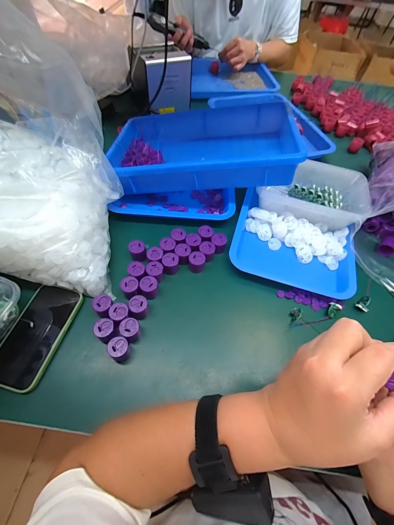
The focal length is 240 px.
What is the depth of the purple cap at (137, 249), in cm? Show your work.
Endpoints: (137, 240), (137, 261)
Real span: about 3.8 cm
Apparent span = 261 - 240 = 21 px
Distance from the camera = focal length * real span / apparent span = 240 * 3.8 / 21 = 43.4 cm
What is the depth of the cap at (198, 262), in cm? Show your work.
Endpoints: (196, 251), (196, 273)
Real span: about 4.0 cm
Apparent span = 273 - 251 = 22 px
Distance from the camera = focal length * real span / apparent span = 240 * 4.0 / 22 = 43.6 cm
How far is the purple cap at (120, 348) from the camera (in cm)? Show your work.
Endpoints: (118, 336), (118, 363)
Real span: about 3.8 cm
Apparent span = 363 - 336 = 27 px
Distance from the camera = focal length * real span / apparent span = 240 * 3.8 / 27 = 33.8 cm
